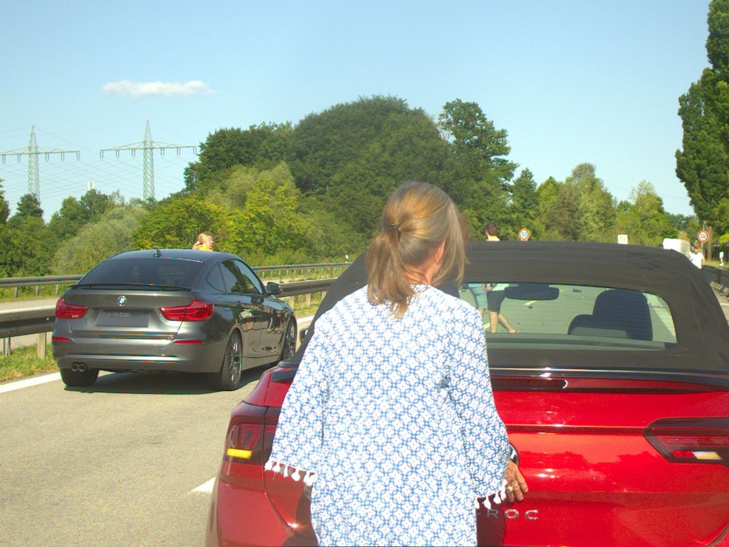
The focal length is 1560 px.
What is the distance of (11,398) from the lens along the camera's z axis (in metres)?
15.1

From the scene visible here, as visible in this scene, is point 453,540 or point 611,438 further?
point 611,438

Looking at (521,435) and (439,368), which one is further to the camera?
(521,435)

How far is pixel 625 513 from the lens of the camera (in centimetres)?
404

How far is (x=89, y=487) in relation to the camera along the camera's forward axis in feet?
31.9

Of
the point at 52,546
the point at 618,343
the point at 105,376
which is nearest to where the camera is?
the point at 618,343

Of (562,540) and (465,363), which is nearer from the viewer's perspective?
(465,363)

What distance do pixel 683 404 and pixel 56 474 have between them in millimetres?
6947

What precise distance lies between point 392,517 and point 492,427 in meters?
0.38

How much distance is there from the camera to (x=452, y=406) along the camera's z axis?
364cm

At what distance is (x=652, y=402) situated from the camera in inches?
157

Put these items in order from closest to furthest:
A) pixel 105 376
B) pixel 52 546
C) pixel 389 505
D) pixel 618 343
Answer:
pixel 389 505
pixel 618 343
pixel 52 546
pixel 105 376

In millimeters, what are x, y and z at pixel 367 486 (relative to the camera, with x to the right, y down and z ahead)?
(7, 482, 3555)

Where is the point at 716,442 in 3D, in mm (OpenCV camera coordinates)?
(899, 429, 3994)

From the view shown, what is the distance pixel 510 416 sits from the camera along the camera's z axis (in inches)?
155

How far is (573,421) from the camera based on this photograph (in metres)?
4.06

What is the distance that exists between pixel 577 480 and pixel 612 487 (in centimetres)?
10

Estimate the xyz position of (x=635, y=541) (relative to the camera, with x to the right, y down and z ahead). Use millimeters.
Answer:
(699, 686, 4027)

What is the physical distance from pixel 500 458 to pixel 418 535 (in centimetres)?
32

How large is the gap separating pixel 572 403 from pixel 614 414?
0.37 feet

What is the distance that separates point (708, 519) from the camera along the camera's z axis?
4.03 metres

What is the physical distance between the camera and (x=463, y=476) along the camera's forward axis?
12.1ft

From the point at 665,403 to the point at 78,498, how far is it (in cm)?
619
